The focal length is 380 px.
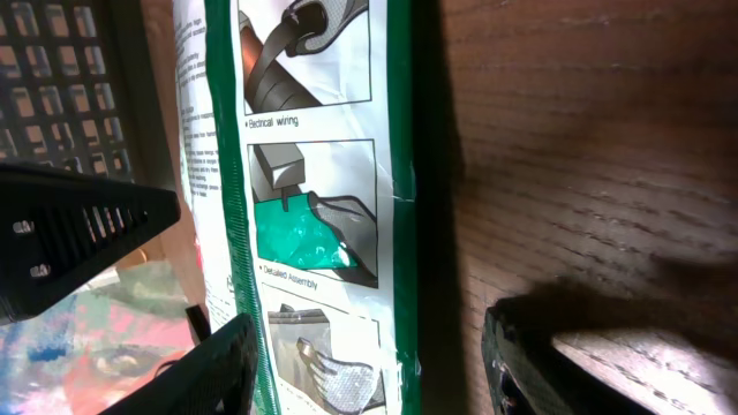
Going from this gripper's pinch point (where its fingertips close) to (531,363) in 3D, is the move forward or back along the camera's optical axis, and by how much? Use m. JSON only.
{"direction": "back", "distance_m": 0.028}

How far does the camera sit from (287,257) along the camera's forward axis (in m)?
0.118

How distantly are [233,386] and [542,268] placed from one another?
0.072 m

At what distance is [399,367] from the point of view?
0.338 ft

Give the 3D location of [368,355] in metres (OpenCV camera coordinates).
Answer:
(0.001, 0.043, 0.106)

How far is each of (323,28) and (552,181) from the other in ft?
0.218

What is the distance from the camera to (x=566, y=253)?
0.244 ft

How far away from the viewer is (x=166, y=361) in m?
1.014

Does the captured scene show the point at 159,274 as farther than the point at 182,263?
Yes

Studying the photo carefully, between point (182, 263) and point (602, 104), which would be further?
point (182, 263)

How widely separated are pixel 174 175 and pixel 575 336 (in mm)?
487

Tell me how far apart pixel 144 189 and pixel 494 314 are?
17.9cm

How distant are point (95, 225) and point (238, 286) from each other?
0.303 ft

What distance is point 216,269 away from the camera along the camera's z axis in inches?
6.41

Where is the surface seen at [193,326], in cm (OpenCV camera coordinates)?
(-26.2, 18.4, 56.4)

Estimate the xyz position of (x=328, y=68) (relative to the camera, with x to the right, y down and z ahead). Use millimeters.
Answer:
(-10, -35, 97)

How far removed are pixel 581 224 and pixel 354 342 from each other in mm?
68

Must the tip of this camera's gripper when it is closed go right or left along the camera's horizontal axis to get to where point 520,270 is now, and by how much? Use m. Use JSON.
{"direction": "right", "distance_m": 0.035}

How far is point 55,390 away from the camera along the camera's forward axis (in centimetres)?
87.3

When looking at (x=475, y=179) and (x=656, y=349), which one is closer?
(x=656, y=349)

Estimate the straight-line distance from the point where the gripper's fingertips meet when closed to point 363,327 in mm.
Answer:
10

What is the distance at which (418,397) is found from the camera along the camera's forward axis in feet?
0.351

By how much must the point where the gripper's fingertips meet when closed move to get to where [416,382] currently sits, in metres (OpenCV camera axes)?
(0.015, 0.015, 0.011)

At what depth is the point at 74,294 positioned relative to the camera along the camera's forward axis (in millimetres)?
838

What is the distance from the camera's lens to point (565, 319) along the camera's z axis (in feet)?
0.256

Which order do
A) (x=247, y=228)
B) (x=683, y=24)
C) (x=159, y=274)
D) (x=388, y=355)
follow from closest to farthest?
(x=683, y=24)
(x=388, y=355)
(x=247, y=228)
(x=159, y=274)

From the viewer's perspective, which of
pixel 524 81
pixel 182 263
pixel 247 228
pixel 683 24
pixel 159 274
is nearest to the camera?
pixel 683 24
